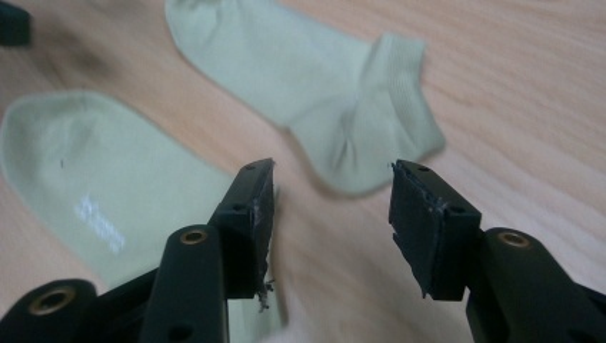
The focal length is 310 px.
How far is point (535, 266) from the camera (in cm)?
6.0
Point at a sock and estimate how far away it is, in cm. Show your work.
Position in the image: (329, 83)
Edge pixels: (196, 67), (439, 132)
Apparent size = √((439 - 196)² + (132 - 67)²) = 252 px
True size ≈ 15.4 cm
Distance from the camera = focal length × true size / apparent size = 310 × 15.4 / 252 = 18.9 cm
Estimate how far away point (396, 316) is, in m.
0.135
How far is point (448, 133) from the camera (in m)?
0.164
